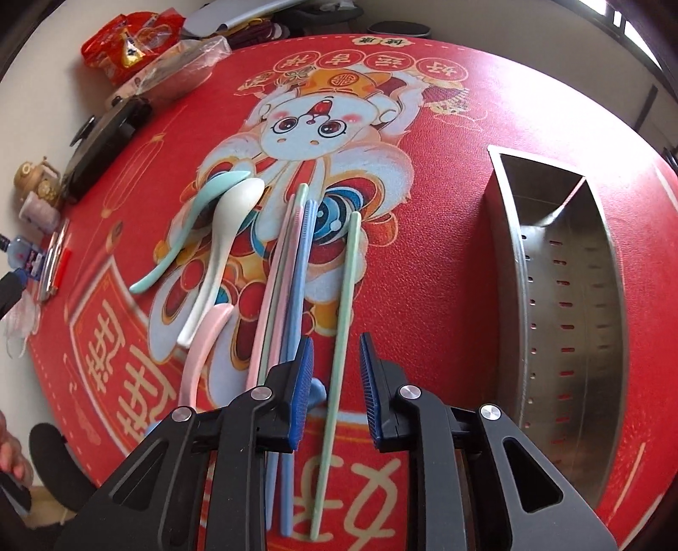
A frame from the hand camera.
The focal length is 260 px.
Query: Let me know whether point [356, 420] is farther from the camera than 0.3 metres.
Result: No
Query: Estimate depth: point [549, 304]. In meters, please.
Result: 0.132 metres
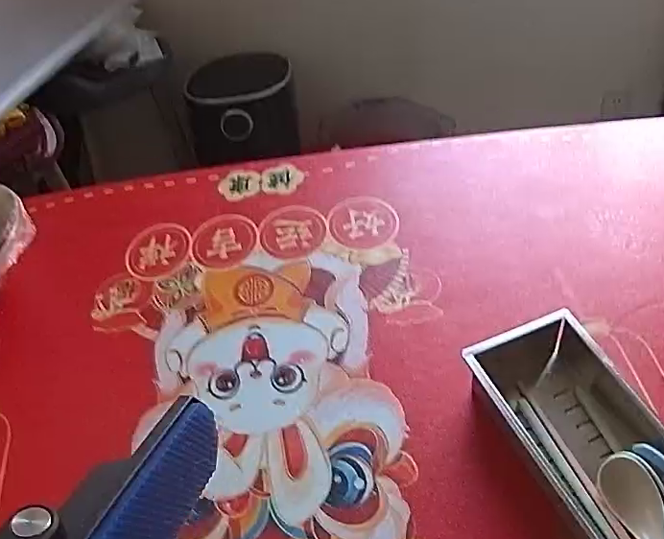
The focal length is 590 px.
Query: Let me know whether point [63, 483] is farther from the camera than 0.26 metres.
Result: Yes
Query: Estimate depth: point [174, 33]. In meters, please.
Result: 1.269 metres
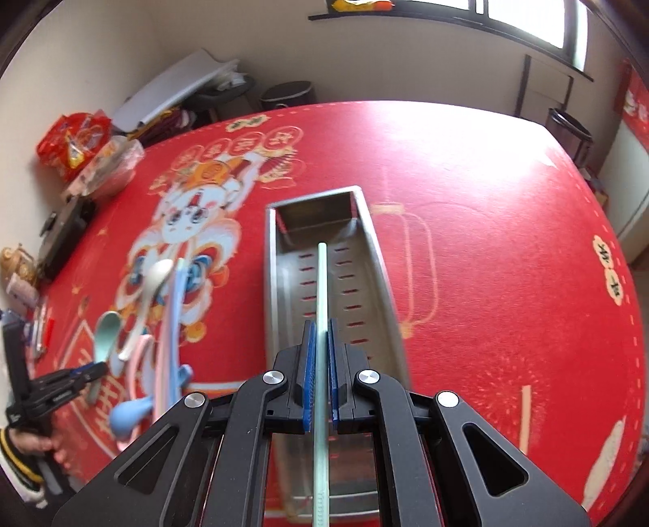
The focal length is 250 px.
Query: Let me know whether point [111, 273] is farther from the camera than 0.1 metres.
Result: Yes
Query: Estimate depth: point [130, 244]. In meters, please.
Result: 0.336 metres
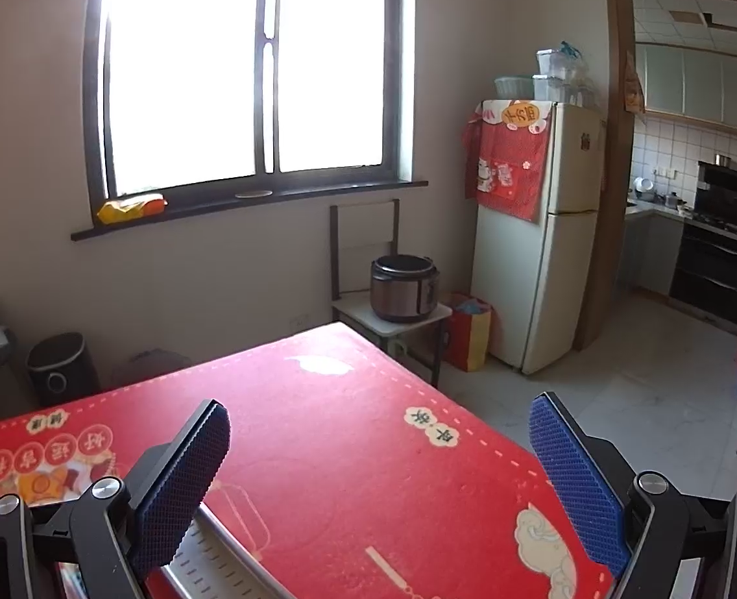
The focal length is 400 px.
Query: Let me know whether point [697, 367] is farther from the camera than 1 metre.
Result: Yes
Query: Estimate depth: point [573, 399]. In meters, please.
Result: 1.781 metres
